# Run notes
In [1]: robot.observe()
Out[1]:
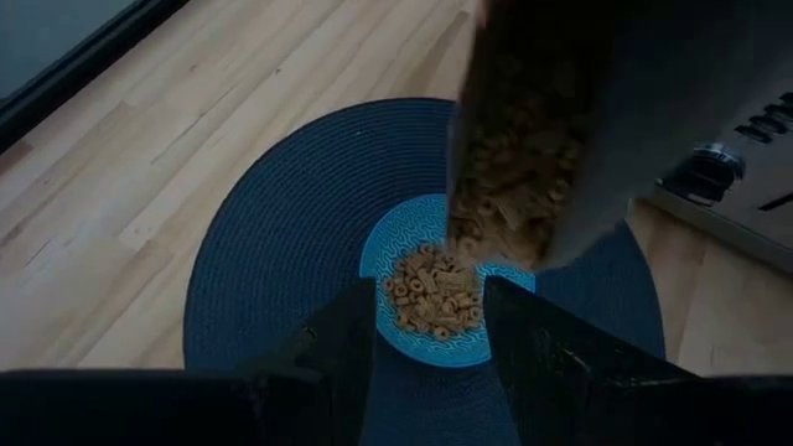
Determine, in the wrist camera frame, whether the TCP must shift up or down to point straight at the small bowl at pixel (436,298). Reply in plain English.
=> Down.
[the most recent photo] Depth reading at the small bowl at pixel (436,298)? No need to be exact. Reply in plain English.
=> 11 inches, roughly.
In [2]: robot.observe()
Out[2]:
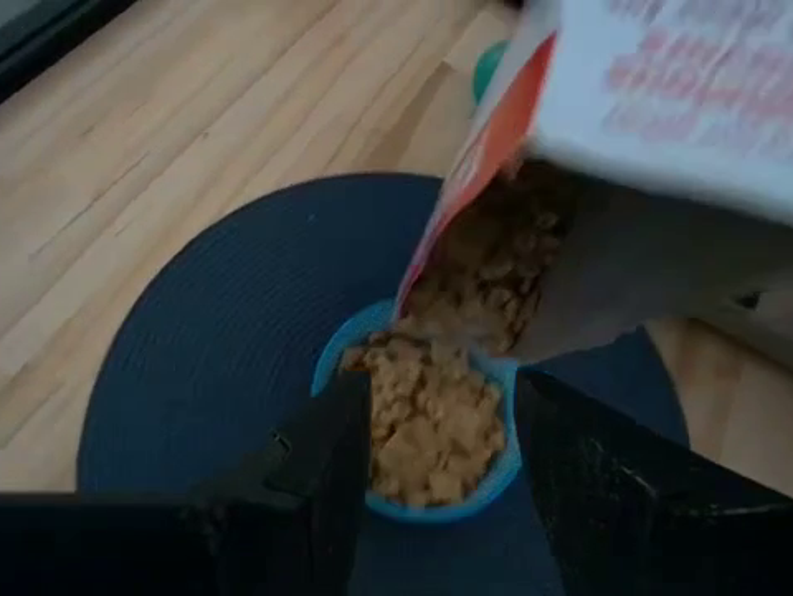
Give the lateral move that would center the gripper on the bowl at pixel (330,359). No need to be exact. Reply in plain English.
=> About 2 inches to the left.
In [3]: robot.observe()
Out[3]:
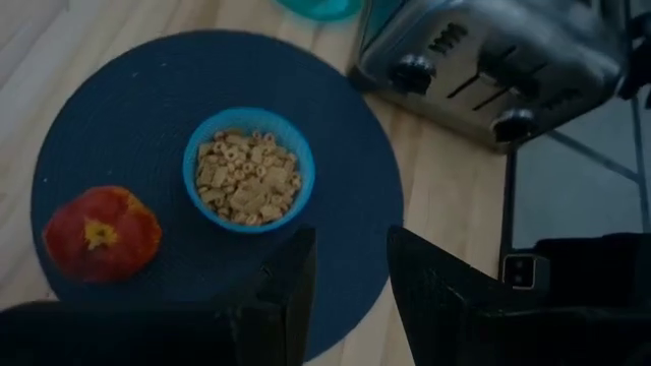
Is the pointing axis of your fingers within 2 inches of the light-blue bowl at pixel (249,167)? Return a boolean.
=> False
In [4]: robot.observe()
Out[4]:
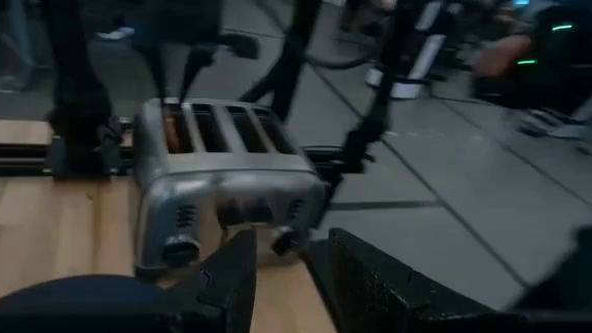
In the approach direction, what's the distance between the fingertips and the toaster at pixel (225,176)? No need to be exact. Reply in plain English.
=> About 12 inches.
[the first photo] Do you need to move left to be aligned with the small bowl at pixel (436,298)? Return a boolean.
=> False
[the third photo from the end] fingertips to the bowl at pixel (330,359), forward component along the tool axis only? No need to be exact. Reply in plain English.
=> The bowl at pixel (330,359) is 7 inches ahead.
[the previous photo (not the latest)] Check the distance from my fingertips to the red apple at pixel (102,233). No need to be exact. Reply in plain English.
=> It's 8 inches.
